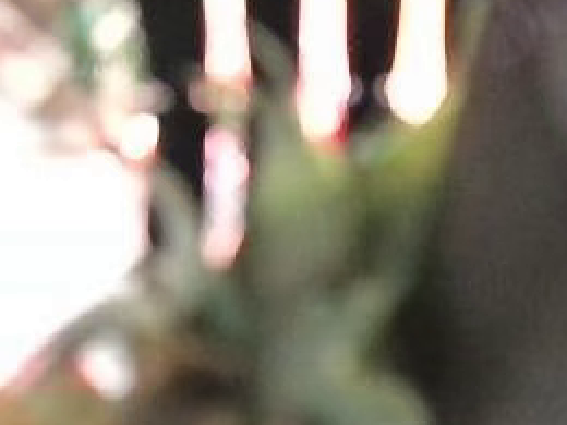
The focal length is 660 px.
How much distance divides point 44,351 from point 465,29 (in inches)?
2.69

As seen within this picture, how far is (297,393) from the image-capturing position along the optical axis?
0.09 meters

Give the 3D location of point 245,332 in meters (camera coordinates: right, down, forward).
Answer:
(-0.005, 0.016, 0.089)

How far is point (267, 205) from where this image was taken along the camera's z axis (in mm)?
90

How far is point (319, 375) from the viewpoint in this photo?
0.09 metres

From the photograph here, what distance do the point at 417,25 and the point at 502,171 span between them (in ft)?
0.11

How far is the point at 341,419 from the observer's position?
84 mm

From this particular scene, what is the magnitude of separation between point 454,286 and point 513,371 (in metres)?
0.01

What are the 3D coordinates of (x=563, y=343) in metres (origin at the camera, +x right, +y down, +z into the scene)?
(0.027, 0.013, 0.063)

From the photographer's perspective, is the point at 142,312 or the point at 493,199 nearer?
the point at 493,199

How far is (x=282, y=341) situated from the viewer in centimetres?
8.7

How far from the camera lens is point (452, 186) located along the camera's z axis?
69 millimetres

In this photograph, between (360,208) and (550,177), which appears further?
(360,208)

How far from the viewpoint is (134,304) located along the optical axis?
0.305ft

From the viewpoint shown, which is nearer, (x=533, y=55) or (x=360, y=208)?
(x=533, y=55)

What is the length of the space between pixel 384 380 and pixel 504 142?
37 mm

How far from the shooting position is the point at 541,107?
0.05 metres

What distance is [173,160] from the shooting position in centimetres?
10.1

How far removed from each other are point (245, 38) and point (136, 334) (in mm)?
42

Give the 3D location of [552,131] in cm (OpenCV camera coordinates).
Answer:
(2.3, -0.7, 5.4)
